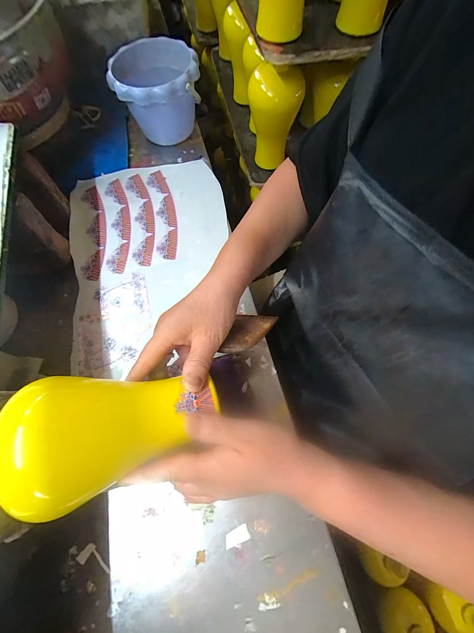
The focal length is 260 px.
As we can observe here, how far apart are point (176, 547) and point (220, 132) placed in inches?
48.09

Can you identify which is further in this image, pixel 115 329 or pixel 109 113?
pixel 109 113

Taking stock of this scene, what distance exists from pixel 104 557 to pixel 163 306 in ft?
1.028

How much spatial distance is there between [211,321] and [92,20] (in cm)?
74.9

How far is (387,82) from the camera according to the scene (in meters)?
0.186

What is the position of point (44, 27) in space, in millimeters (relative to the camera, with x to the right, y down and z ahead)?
(-277, -414, 368)

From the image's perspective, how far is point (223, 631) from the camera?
0.880 ft

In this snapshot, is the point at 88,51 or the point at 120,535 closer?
the point at 120,535

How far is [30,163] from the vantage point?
37.8cm

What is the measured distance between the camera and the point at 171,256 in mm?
432

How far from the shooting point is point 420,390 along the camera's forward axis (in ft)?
0.681

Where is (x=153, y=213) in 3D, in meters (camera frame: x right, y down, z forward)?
(-0.154, -0.188, 0.471)

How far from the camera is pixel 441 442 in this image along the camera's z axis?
0.205 meters

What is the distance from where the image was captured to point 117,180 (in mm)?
497

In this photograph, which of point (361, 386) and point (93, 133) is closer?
point (361, 386)

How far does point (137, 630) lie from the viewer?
272mm

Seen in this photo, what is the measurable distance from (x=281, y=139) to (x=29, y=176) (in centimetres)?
45.4

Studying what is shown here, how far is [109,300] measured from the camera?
404 millimetres

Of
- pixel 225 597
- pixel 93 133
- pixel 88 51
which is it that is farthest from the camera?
pixel 88 51

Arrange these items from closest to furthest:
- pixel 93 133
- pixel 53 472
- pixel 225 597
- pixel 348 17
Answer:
pixel 53 472 → pixel 225 597 → pixel 348 17 → pixel 93 133

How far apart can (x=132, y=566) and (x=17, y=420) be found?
0.753 ft

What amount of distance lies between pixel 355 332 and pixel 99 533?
1.215 ft

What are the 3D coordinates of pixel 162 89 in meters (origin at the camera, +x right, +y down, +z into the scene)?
(-0.123, -0.373, 0.421)
